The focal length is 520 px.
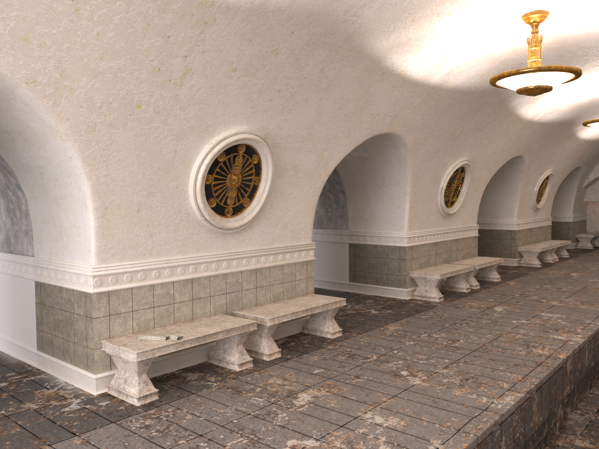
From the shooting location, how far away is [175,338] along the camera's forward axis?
4.98m

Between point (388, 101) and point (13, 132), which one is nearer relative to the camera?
point (13, 132)

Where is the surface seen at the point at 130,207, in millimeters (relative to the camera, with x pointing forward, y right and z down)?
(5111, -1669, -164)

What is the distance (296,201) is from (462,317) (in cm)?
327

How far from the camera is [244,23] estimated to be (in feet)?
15.6

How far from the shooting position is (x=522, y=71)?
19.0 ft

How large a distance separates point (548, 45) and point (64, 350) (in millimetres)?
7377

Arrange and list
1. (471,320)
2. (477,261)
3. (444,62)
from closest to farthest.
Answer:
(444,62), (471,320), (477,261)

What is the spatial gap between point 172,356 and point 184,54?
3102 mm

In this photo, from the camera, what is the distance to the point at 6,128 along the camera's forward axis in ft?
15.9

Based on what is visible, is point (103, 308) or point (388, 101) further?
point (388, 101)

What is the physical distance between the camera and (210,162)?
5595 mm

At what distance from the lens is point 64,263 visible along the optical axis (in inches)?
206

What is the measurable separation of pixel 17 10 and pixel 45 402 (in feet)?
11.0

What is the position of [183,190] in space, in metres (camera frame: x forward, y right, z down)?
(5.54, -1.24, -0.37)

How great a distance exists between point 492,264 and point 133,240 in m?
8.23

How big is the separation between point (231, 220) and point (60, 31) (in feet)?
9.13

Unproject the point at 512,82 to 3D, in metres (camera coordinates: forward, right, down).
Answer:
(6.10, 2.51, -1.67)

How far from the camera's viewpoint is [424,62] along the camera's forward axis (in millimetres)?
6879

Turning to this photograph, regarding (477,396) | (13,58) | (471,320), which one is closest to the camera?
(13,58)

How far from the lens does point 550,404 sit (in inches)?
218

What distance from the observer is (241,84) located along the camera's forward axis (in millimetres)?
5369

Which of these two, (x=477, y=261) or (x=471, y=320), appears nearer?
(x=471, y=320)
